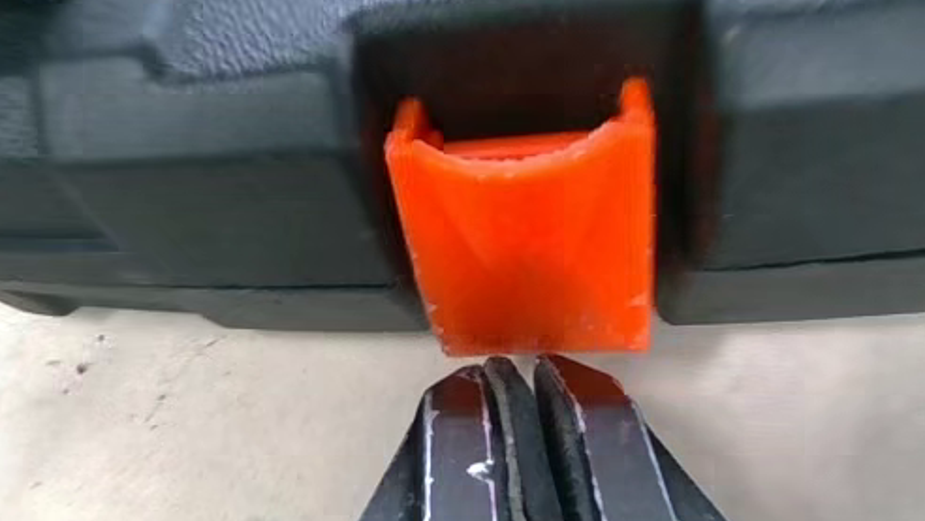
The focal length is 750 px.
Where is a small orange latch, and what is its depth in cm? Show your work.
Pixel: (529, 230)
Opposite edges: (402, 226), (652, 213)
Size in the image = sqrt((652 - 402)^2 + (226 - 213)^2) = 250 px
Real size ≈ 2.5 cm
Distance from the camera = focal length * real size / size in the image = 750 * 2.5 / 250 = 7.5 cm
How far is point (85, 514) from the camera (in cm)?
11.5
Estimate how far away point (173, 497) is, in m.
0.113
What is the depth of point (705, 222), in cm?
7.4
